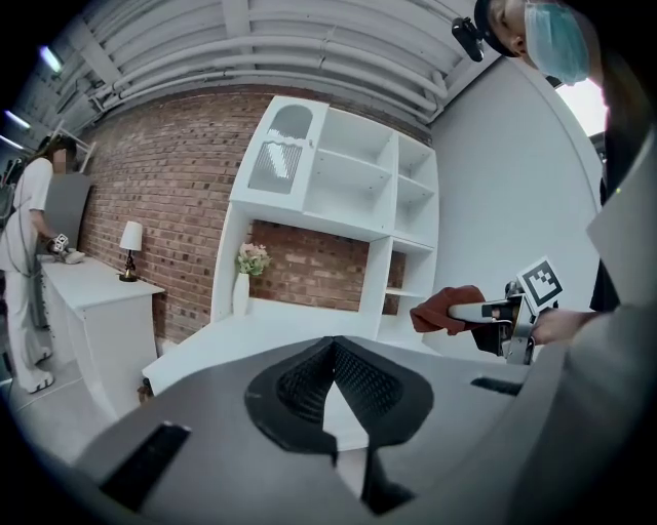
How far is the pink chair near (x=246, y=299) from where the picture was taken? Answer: no pink chair in view
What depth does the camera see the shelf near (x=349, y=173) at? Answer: 768 millimetres
